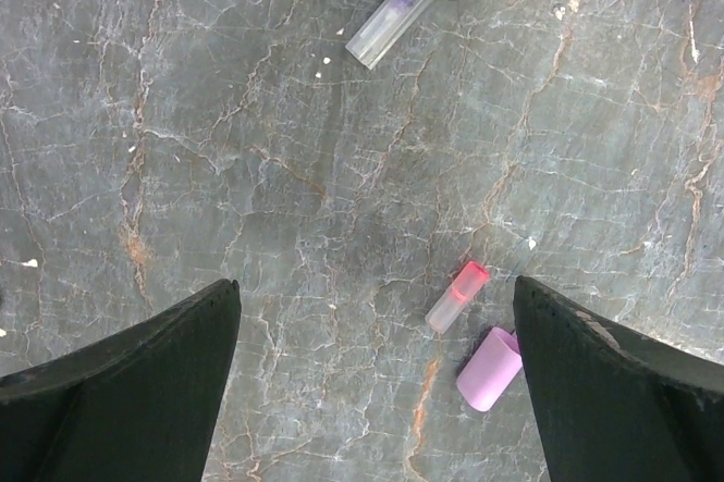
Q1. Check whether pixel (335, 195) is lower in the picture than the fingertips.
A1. no

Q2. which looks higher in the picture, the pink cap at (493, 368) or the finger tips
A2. the finger tips

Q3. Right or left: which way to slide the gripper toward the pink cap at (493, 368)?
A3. right

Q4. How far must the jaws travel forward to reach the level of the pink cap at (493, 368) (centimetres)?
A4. 1.6

